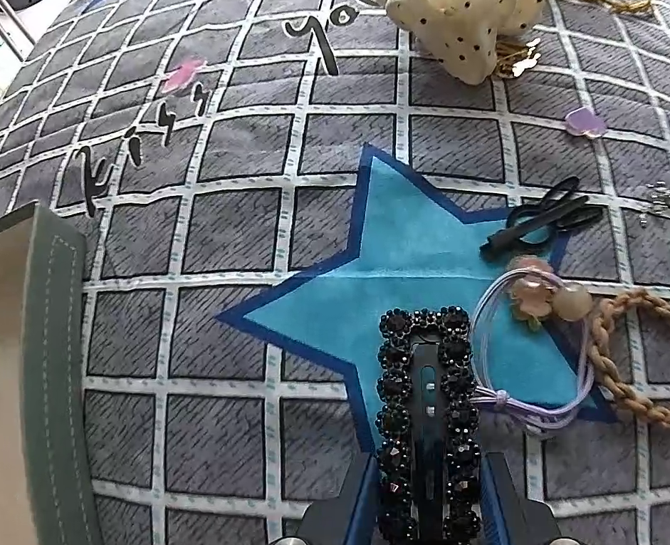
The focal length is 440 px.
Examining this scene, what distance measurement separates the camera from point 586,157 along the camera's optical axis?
16.2 centimetres

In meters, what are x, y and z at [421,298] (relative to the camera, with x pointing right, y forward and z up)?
(0.029, 0.147, -0.009)

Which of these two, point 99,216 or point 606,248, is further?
point 99,216

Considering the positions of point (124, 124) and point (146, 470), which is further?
point (124, 124)

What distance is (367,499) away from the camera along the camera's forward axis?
9.1 centimetres

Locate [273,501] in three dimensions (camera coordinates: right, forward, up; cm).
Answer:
(-2.3, 12.8, -7.2)

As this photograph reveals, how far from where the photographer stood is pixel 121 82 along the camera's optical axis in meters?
0.218

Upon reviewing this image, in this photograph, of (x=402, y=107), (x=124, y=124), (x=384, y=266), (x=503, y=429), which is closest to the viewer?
(x=503, y=429)

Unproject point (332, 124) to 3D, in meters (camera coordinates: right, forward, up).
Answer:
(-0.003, 0.180, 0.063)

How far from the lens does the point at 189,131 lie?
0.190 m

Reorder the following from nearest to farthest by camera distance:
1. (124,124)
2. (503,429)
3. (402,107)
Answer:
(503,429), (402,107), (124,124)

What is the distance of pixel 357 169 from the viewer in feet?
0.556

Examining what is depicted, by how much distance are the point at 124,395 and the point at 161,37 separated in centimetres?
20.7

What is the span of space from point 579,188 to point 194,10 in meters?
0.248

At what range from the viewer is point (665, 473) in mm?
111

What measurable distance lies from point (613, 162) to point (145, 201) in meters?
0.201

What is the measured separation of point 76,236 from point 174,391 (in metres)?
0.084

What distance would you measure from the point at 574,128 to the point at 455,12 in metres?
0.071

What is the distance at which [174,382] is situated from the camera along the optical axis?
0.147m

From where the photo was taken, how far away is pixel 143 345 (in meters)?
0.154

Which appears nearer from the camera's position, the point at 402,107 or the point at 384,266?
the point at 384,266

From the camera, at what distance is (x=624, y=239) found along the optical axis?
146 millimetres

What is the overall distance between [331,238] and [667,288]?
0.433 feet
